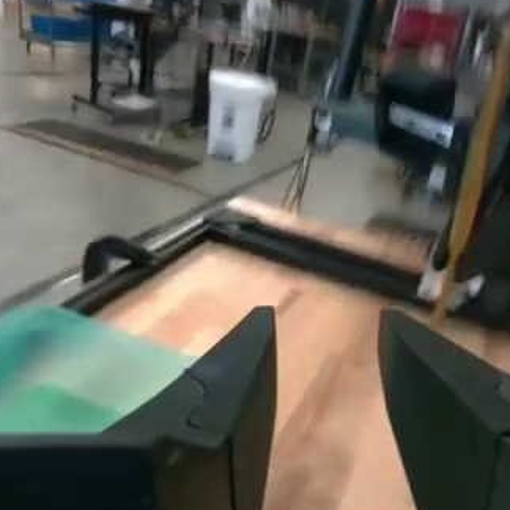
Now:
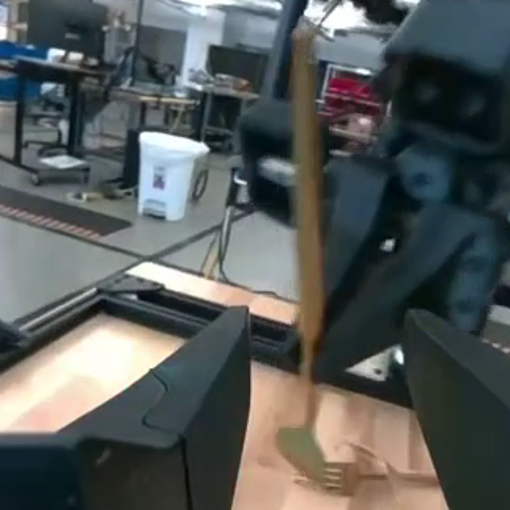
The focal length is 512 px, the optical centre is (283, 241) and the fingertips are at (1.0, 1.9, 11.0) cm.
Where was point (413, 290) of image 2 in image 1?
out of view
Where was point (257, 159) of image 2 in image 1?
[388, 108]
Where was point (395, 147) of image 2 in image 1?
out of view
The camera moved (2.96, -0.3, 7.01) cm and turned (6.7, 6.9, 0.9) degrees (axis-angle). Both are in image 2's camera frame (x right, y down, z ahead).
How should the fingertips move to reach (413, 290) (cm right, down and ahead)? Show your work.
Same point in image 1: out of view, so can't triangulate
Depth by eye ≈ 18.1 cm
Right of the camera = (x − centre x) × depth ÷ focal length = (413 − 283) × 18.1 ÷ 512 = 4.6 cm
Down from the camera = (y − centre y) × depth ÷ focal length = (290 − 241) × 18.1 ÷ 512 = 1.7 cm
From the fingertips = (right, down, depth) − fingertips = (4.6, 1.7, 18.1) − (1.0, 1.9, 11.0) = (3.6, -0.2, 7.1) cm
Is that point where the fingertips would close? no
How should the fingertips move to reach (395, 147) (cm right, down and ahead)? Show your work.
Same point in image 1: out of view, so can't triangulate
Depth by eye ≈ 21.4 cm
Right of the camera = (x − centre x) × depth ÷ focal length = (395 − 283) × 21.4 ÷ 512 = 4.7 cm
Down from the camera = (y − centre y) × depth ÷ focal length = (147 − 241) × 21.4 ÷ 512 = -3.9 cm
From the fingertips = (right, down, depth) − fingertips = (4.7, -3.9, 21.4) − (1.0, 1.9, 11.0) = (3.7, -5.8, 10.4) cm
Is that point where the fingertips would close? no
